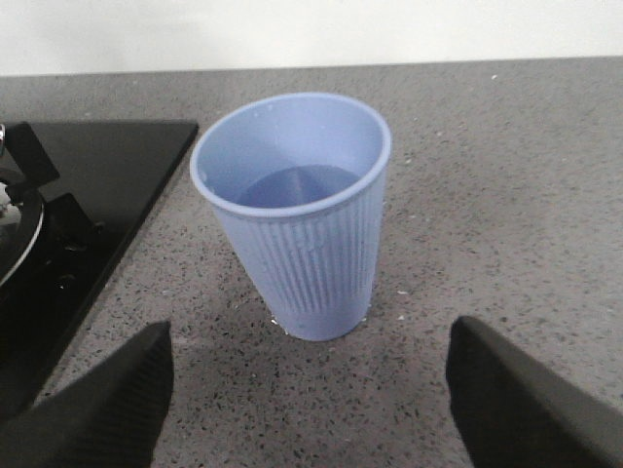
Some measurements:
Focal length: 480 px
Prompt: Which object lies further away from the lens, the surface at (45, 139) or the surface at (439, 202)?
(1) the surface at (45, 139)
(2) the surface at (439, 202)
Response: 1

Prompt: Range to the surface at (218, 99)?
(1) 438 mm
(2) 202 mm
(3) 2067 mm
(4) 952 mm
Response: 1

Prompt: In terms of depth, which comes first from the camera: the surface at (499, 138) or the surface at (325, 82)?
(1) the surface at (325, 82)
(2) the surface at (499, 138)
Response: 2

Prompt: Quick one: depth of the surface at (547, 47)?
(1) 198 mm
(2) 94 mm
(3) 416 mm
Response: 3

